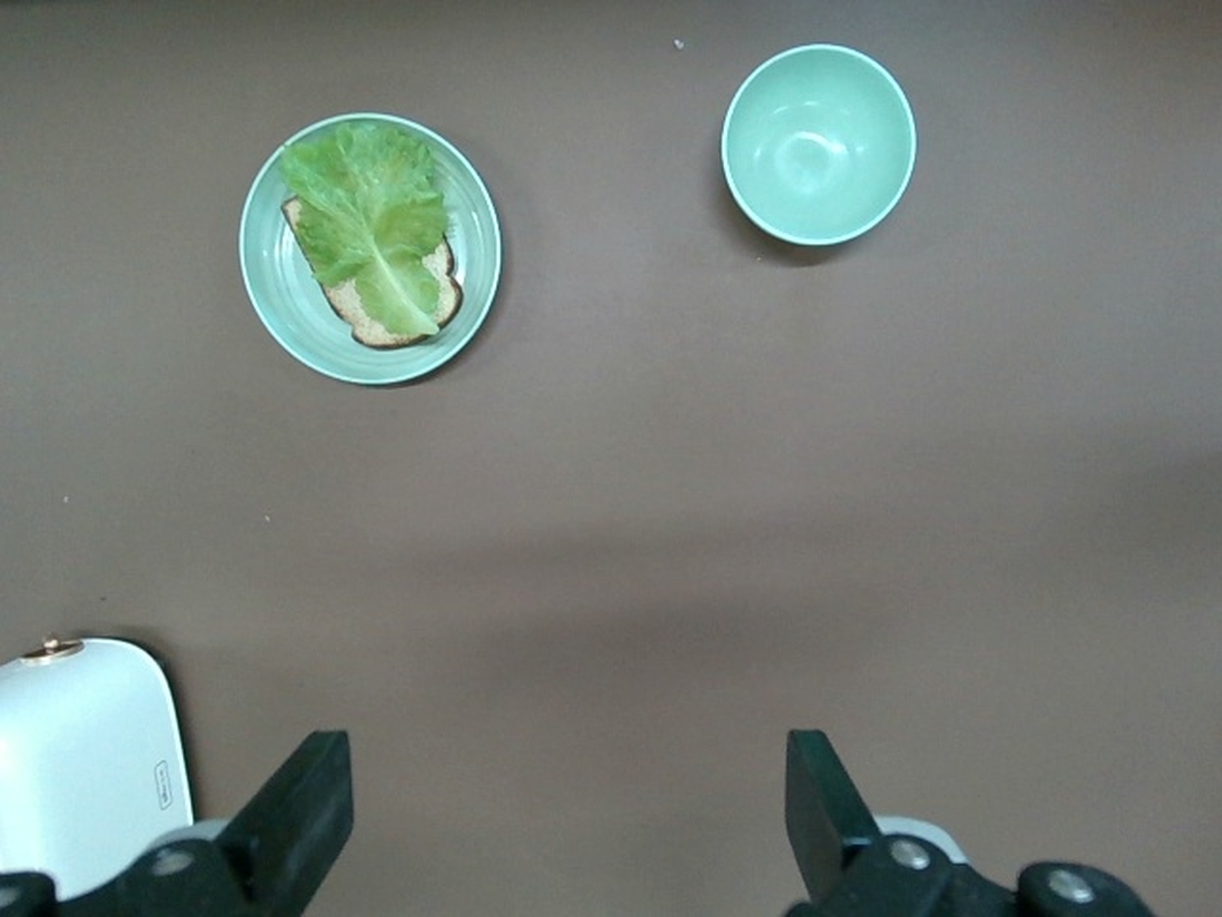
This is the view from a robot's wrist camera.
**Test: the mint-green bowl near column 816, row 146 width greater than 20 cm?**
Nope

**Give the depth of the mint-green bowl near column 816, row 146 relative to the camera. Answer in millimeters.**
550 mm

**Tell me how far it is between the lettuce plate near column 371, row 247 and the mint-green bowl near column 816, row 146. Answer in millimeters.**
339 mm

